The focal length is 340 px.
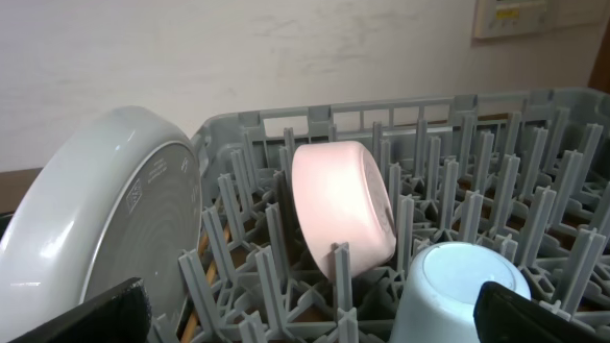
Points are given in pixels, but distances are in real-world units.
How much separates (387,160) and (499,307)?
0.369 meters

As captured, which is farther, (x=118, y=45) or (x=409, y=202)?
(x=118, y=45)

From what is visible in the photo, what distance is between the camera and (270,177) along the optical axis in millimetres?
474

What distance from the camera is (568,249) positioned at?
1.052 ft

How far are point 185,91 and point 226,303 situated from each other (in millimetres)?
408

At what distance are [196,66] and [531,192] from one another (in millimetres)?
519

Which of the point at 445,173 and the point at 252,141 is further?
the point at 252,141

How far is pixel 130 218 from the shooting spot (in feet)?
0.624

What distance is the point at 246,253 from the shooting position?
350 millimetres

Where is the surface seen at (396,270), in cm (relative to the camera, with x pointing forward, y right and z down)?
(30.8, 8.4, 9.1)

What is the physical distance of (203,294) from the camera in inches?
9.93

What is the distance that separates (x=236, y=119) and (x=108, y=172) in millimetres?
309

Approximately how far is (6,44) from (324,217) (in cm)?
60.3

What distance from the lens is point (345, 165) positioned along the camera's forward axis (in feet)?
0.829

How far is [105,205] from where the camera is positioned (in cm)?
16.0

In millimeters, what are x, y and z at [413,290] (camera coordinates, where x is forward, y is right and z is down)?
(168, 54, 59)

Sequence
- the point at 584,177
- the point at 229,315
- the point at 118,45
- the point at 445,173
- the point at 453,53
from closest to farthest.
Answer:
the point at 229,315
the point at 445,173
the point at 584,177
the point at 118,45
the point at 453,53

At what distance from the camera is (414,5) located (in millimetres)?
547

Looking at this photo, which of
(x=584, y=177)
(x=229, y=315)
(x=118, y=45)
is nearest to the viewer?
(x=229, y=315)

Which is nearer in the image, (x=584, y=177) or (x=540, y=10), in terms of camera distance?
(x=584, y=177)

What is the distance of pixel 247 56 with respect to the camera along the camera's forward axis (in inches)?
22.21

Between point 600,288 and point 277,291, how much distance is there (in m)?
0.267

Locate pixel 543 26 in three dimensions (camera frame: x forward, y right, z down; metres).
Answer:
(0.572, 0.410, -0.249)
